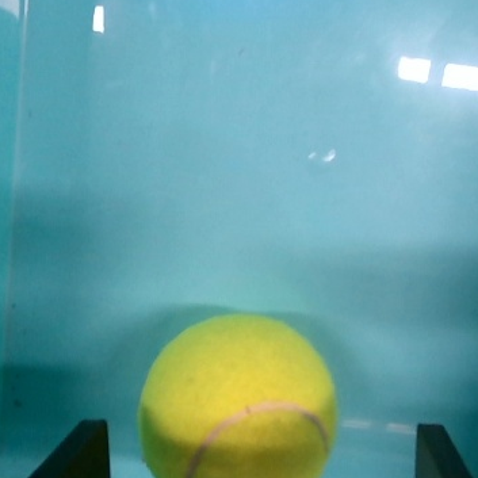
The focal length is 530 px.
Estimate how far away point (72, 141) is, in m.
0.187
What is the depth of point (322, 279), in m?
0.207
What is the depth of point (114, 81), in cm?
18.5
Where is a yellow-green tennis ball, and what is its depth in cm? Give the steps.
Location: (239, 404)
Edges: (140, 417), (336, 417)
Span in the image = 336 − 140 = 196 px
Actual span ≈ 6.3 cm
Distance = focal length × actual span ÷ span in the image = 530 × 6.3 ÷ 196 = 17.0 cm
